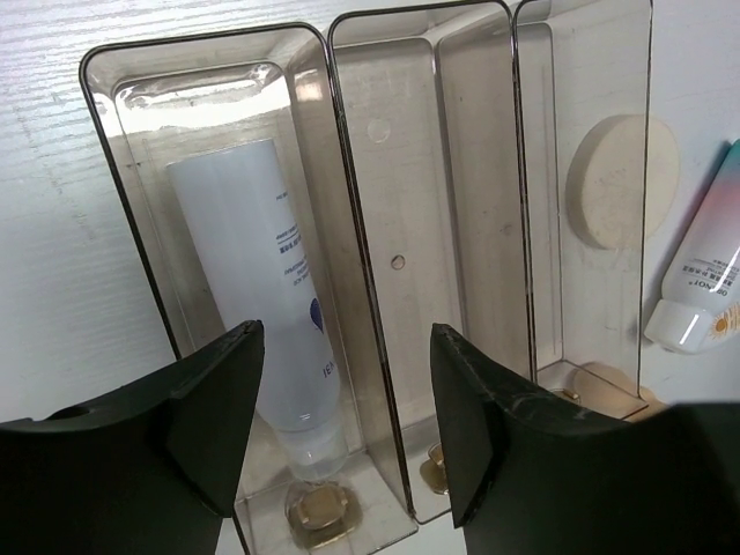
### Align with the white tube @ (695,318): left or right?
right

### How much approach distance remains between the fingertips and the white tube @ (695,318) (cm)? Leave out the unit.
10.1

